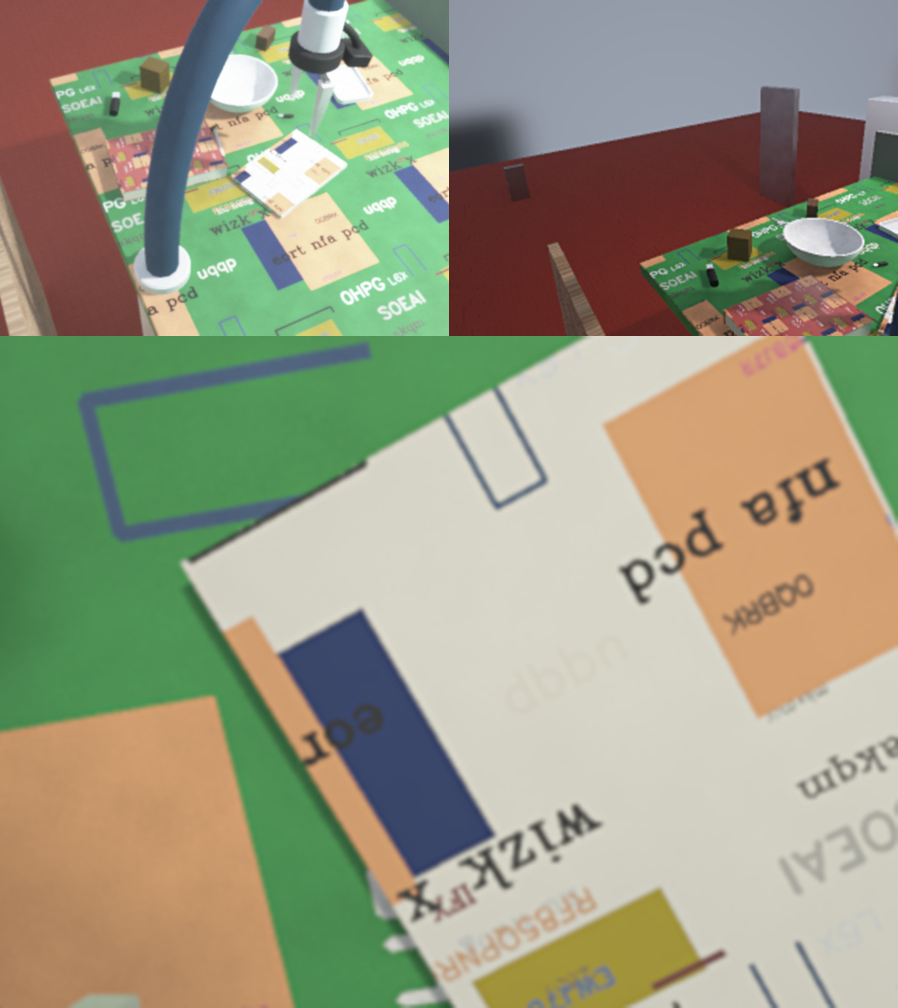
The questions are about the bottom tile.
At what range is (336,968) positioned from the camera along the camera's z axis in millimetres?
267

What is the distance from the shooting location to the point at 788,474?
0.728 feet

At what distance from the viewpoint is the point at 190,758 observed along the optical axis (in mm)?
262

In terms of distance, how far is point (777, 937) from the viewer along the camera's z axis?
0.790 ft
